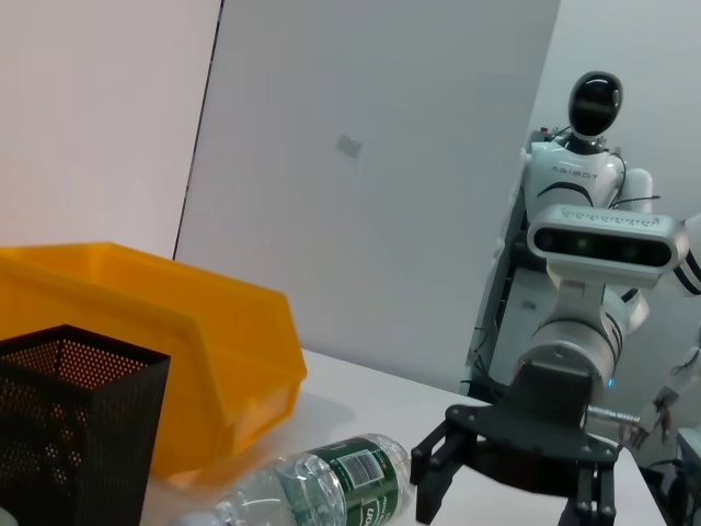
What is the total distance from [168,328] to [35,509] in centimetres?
13.9

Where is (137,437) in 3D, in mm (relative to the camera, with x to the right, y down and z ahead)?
(-110, 92, 359)

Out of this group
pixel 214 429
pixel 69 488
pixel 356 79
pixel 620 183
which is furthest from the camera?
pixel 620 183

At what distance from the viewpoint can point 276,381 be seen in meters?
0.543

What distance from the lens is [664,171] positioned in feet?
8.240

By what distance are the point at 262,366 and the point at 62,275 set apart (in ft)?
0.570

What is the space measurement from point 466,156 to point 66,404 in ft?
1.927

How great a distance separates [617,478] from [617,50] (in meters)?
2.250

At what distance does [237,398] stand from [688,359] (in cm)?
209.3

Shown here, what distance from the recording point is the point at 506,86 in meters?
0.778

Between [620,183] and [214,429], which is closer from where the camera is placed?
[214,429]

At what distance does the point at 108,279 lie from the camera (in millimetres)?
600

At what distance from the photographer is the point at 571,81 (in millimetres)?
2559

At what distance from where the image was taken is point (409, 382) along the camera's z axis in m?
0.801

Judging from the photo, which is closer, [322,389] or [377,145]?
[322,389]

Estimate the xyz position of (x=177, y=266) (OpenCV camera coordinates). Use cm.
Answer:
(-14.4, 0.1, 58.1)

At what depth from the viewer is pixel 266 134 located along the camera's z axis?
2.765ft

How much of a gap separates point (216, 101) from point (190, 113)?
40mm

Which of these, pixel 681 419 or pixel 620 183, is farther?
pixel 681 419

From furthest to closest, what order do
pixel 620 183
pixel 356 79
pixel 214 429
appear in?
pixel 620 183, pixel 356 79, pixel 214 429

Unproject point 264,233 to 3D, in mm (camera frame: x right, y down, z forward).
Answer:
(-101, -41, 856)

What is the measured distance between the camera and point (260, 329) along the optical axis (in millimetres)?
555

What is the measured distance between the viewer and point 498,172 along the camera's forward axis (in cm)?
78.9
